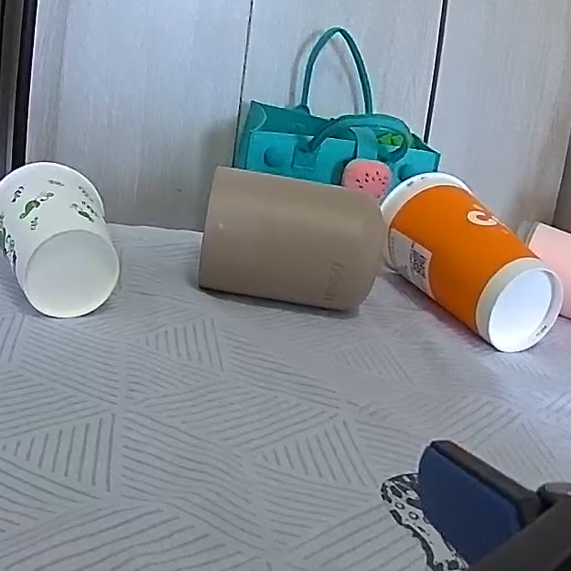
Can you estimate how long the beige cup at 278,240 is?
102 mm

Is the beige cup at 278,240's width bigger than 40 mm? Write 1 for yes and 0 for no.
1

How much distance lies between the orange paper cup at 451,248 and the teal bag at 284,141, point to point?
527 mm

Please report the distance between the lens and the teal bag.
906 mm

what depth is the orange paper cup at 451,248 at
410 mm

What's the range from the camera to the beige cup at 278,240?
381 mm

